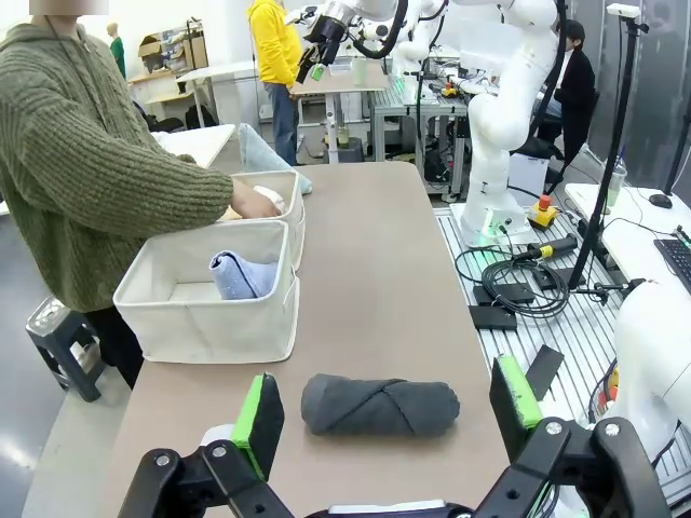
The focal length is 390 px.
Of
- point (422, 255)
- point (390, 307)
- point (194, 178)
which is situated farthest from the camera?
point (422, 255)

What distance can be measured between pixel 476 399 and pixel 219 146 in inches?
56.11

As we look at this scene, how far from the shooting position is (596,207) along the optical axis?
0.683 meters

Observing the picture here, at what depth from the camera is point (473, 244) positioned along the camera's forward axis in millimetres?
1097

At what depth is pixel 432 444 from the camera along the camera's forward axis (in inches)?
19.70

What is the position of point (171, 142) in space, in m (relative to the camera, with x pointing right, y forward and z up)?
(-0.803, 1.656, 0.559)

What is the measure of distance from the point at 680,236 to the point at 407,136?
2511 millimetres

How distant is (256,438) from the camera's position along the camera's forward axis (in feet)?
0.349

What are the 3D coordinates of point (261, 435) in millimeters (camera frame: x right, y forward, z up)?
(-25, 112, -54)

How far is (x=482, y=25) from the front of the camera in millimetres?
2388

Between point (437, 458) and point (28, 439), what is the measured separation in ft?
6.305

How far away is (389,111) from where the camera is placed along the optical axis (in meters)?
2.390

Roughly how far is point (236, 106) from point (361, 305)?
386.5 cm

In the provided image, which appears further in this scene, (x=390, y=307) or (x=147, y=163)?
(x=390, y=307)

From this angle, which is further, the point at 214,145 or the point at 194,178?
the point at 214,145

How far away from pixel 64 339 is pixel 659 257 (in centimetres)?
222.0

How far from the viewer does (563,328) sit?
2.691 ft

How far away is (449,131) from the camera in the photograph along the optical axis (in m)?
2.803

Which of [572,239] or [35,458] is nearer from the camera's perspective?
[572,239]

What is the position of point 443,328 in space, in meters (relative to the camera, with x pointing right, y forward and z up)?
(0.177, 0.670, -0.117)

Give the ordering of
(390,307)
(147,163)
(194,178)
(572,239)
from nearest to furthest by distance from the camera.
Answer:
(147,163) < (194,178) < (390,307) < (572,239)

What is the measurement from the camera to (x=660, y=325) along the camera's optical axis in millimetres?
337

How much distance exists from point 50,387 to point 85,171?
67.94 inches
